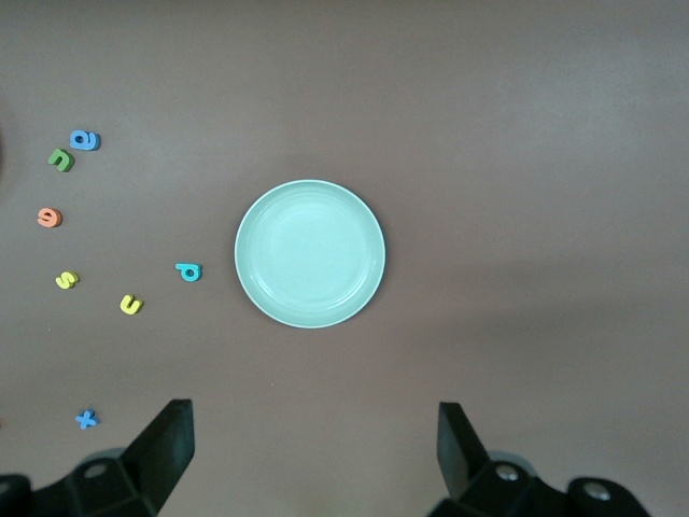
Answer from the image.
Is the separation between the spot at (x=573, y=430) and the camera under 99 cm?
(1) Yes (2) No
1
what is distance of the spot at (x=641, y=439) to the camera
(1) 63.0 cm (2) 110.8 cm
1
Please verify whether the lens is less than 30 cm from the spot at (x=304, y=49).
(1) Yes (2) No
2
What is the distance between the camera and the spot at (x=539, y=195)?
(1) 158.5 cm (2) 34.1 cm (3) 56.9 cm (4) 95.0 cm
3
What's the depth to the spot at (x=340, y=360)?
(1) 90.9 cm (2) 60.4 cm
2
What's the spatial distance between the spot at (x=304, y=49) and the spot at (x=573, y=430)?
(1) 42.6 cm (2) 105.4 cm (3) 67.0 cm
3
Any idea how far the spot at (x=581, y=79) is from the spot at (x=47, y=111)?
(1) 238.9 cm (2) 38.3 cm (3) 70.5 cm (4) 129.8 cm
3
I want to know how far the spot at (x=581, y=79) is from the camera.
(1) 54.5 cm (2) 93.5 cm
1
